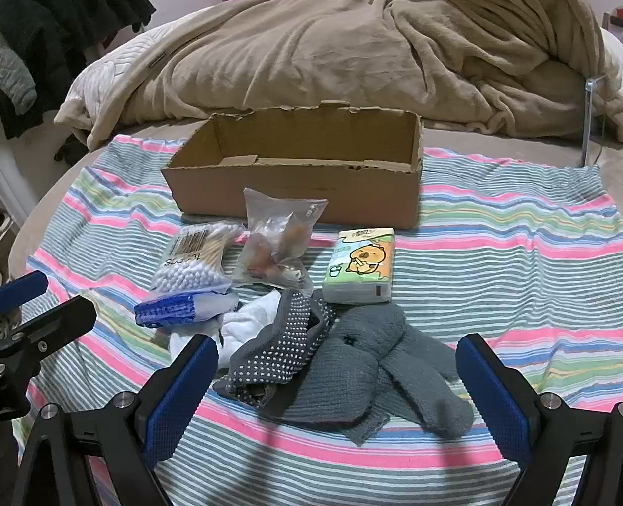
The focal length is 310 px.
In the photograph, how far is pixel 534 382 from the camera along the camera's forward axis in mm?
152

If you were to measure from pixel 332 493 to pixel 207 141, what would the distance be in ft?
1.242

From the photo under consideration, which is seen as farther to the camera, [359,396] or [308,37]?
[308,37]

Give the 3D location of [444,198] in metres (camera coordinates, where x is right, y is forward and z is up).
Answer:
(0.135, 0.288, 0.056)

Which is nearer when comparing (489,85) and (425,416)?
(425,416)

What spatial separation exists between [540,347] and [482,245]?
103 millimetres

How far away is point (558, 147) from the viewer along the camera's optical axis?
404mm

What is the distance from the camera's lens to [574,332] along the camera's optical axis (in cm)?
17.1

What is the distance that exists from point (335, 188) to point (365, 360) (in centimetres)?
14.2

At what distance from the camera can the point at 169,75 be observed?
0.525 m

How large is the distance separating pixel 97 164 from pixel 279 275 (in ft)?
1.380

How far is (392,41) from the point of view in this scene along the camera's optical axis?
0.409 metres

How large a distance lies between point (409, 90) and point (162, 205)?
16.13 inches

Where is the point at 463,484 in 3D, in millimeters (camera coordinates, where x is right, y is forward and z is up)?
(79, 115, -127)

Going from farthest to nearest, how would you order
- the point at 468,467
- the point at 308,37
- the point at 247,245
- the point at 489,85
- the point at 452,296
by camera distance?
the point at 308,37 → the point at 489,85 → the point at 247,245 → the point at 452,296 → the point at 468,467

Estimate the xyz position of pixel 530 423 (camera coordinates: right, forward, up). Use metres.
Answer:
(0.054, 0.053, -0.044)

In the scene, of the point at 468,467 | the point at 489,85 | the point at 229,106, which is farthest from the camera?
the point at 229,106

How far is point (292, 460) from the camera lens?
156 mm

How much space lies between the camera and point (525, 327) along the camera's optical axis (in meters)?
0.179

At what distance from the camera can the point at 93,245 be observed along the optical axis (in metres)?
0.344

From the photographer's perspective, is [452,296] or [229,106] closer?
[452,296]

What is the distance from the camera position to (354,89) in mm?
459

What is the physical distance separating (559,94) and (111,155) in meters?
0.793
